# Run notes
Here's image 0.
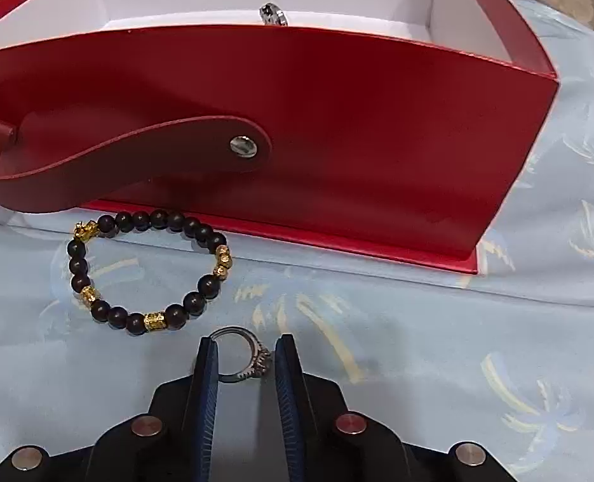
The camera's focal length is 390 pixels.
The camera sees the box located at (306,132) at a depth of 12.2 cm.
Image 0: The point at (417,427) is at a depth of 11.4 cm.
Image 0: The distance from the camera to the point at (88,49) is 10.5 cm.
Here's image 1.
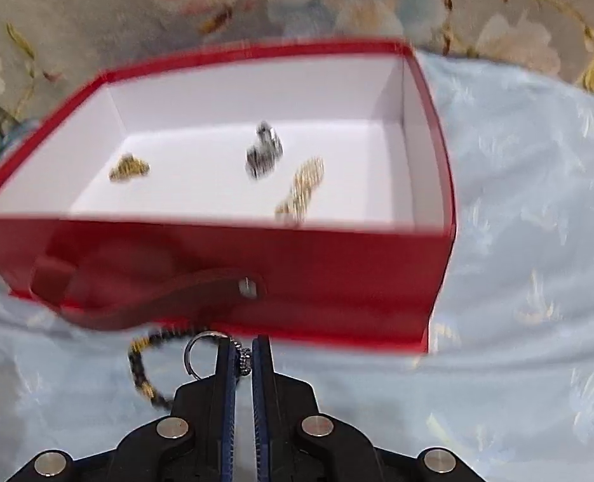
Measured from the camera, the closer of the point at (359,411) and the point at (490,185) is the point at (359,411).
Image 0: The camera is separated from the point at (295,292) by 14.0 cm.
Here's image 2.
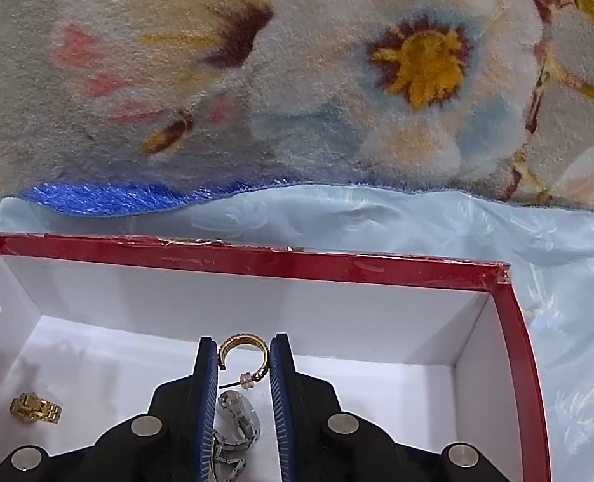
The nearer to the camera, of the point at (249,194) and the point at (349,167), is the point at (249,194).
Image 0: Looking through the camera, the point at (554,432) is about 10.9 cm away.
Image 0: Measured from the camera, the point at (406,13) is 28.7 cm away.
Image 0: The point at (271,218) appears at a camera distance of 16.0 cm.
